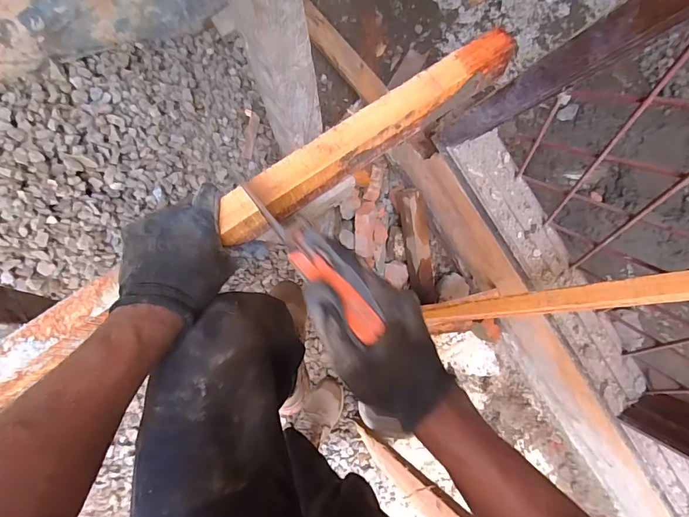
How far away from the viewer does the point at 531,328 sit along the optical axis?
1065 mm

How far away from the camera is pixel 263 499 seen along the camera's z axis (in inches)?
16.07

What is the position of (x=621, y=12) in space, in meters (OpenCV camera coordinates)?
(0.261, -0.231, 0.380)

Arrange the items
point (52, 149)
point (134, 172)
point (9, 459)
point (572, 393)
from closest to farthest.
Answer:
1. point (9, 459)
2. point (52, 149)
3. point (134, 172)
4. point (572, 393)

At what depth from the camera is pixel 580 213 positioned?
124.4 cm

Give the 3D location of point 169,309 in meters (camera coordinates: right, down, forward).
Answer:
(-0.153, 0.044, 0.353)

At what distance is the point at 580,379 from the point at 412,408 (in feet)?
2.85

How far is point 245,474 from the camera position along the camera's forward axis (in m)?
0.38

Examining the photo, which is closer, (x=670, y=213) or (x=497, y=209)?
(x=497, y=209)

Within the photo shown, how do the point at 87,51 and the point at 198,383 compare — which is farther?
the point at 87,51

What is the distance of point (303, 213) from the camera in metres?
0.49

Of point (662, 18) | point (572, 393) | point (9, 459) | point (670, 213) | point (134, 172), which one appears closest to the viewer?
point (9, 459)

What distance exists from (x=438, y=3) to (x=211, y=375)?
1.25 metres

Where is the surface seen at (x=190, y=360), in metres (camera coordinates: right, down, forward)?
(-0.145, 0.096, 0.380)

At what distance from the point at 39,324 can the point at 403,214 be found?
87.2 cm

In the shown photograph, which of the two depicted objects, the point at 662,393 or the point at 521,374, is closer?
the point at 662,393

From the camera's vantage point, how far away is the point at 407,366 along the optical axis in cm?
29.2

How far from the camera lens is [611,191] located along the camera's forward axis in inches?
50.66

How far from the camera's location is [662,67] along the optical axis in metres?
1.26

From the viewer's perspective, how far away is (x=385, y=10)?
3.921 ft

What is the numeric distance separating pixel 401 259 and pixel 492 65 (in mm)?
787

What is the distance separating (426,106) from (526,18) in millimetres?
1090

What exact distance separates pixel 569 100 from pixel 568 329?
75.6 cm
